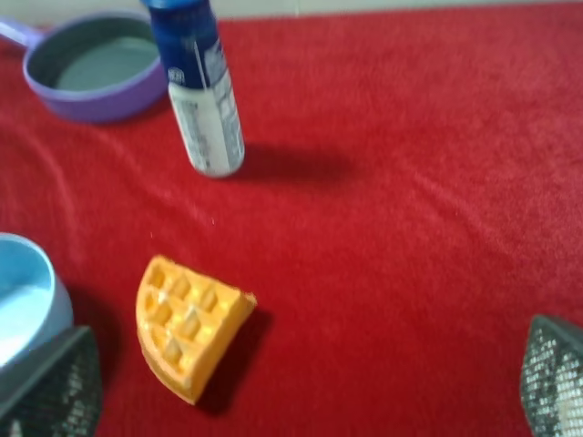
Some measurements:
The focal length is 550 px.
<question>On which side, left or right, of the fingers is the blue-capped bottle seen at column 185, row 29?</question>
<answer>Left, judging by the image.</answer>
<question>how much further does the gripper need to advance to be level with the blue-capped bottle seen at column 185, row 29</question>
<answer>Roughly 29.6 cm.</answer>
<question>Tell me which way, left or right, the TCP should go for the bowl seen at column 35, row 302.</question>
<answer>It's left for the bowl seen at column 35, row 302.</answer>
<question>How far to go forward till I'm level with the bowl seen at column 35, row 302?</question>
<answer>Around 26.6 cm forward.</answer>
